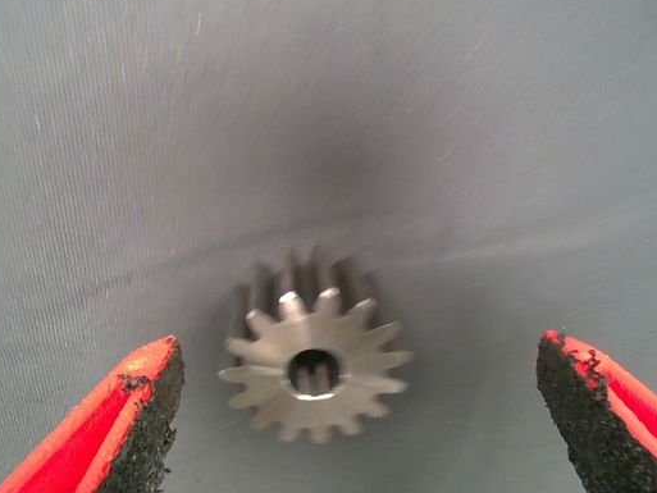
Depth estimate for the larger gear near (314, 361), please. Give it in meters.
About 0.146 m from the camera.
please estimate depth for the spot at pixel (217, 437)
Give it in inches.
About 7.3 in.
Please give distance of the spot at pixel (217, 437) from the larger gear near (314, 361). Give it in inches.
Roughly 2.6 in in a straight line.
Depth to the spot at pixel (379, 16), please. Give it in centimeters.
Somewhere near 12.9 cm.
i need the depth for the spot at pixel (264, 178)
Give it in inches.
I'd say 5.6 in.
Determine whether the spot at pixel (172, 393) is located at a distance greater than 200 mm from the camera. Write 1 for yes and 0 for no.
0
